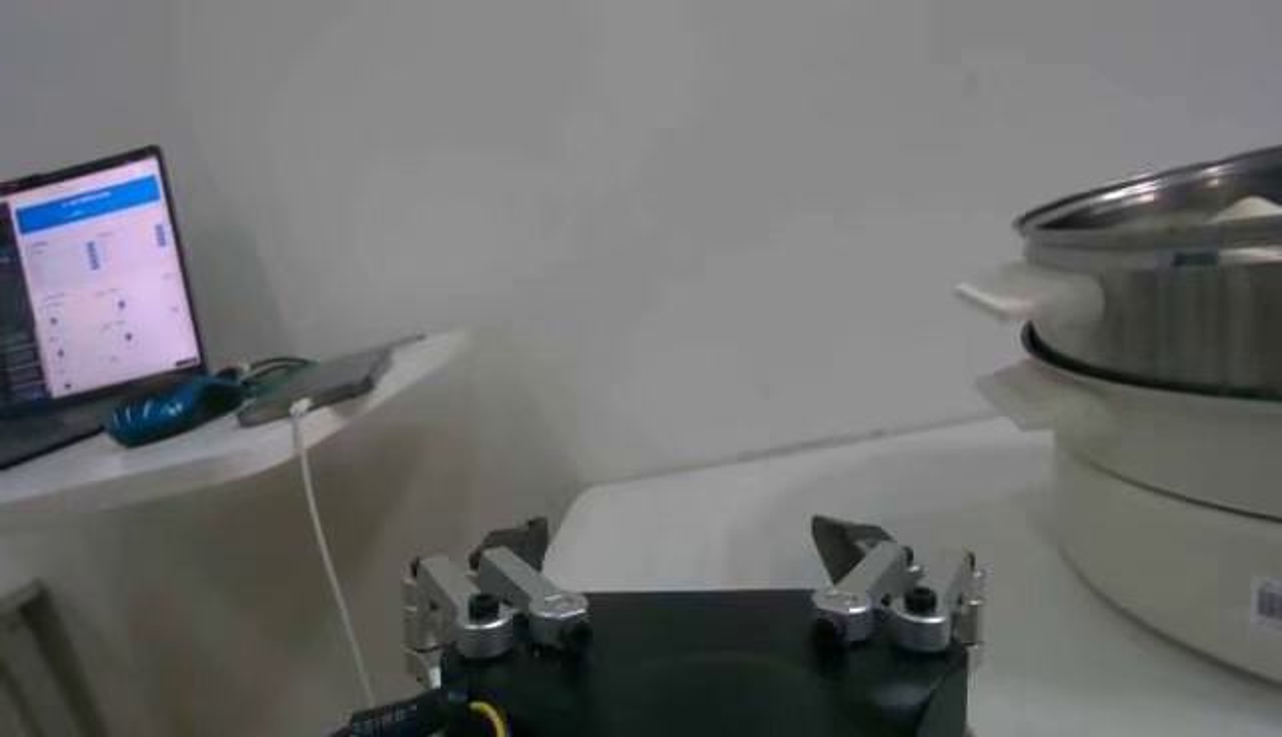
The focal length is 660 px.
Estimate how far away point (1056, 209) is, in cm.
42.6
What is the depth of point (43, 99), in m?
0.75
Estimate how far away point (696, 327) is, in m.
0.70
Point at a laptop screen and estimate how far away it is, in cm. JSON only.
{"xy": [81, 271], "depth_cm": 68.4}
